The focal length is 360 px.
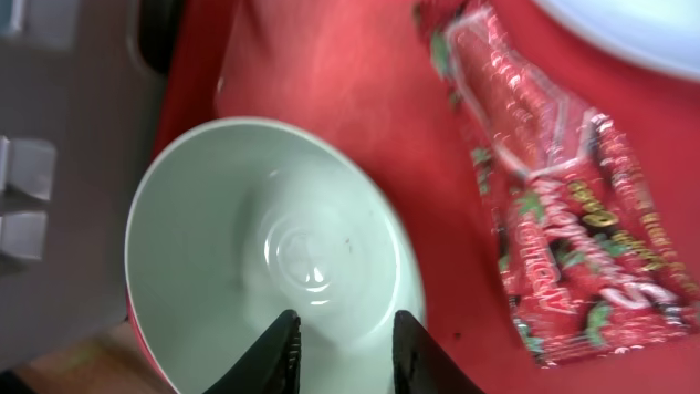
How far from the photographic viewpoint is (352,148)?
14.7 centimetres

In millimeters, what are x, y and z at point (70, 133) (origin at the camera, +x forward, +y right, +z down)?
(144, -114, -26)

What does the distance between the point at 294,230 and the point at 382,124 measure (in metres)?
0.06

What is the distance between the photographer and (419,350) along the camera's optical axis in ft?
0.23

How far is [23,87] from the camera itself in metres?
0.12

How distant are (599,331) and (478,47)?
0.10 m

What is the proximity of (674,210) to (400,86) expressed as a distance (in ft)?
0.32

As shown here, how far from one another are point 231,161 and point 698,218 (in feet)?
0.52

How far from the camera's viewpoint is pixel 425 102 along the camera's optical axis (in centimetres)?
13.4

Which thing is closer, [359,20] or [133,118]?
[359,20]

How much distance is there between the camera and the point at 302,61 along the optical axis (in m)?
0.15

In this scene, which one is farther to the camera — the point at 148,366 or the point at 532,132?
the point at 148,366

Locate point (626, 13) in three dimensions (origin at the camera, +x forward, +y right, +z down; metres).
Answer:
(0.105, 0.081, -0.054)

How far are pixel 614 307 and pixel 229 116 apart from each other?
17.0 centimetres

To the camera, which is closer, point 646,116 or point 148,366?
point 646,116

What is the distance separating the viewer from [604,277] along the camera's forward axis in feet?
0.39

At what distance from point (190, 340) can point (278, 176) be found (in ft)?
0.26

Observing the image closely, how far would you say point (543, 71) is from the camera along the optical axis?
0.12 metres

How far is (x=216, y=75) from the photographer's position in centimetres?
16.7

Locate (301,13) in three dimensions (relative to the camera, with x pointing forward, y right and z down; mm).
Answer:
(148, -20, -76)

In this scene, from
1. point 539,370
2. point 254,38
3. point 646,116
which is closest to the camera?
point 646,116

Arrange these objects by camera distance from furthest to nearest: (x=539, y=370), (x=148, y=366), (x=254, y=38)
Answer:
(x=148, y=366) → (x=254, y=38) → (x=539, y=370)

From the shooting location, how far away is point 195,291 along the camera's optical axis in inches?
6.26
